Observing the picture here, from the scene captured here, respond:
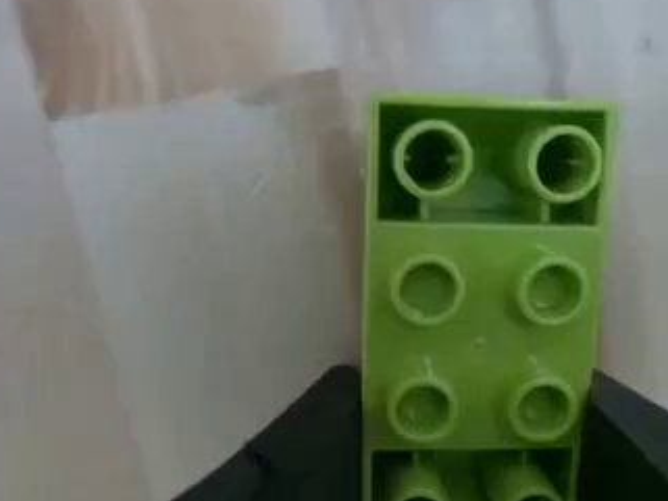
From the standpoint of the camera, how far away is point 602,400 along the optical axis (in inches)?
3.44

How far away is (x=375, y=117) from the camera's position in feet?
0.28

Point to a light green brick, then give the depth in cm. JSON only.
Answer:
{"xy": [490, 319], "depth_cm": 8.8}

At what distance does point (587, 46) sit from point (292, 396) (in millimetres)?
68

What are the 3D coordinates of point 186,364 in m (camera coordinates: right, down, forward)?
(-0.021, 0.017, 0.101)

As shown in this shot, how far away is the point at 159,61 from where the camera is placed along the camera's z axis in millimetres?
96

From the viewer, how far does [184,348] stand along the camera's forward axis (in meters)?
0.10

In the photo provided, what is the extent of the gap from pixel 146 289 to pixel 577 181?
6.1 centimetres

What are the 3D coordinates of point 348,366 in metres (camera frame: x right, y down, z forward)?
(0.002, 0.017, 0.101)

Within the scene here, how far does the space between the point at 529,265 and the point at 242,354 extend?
44mm

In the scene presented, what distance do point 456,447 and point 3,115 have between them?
76 mm

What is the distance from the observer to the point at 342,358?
0.335 feet

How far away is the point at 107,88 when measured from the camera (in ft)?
0.31

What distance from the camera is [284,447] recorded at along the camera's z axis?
0.248 ft

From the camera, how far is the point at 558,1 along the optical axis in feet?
0.32
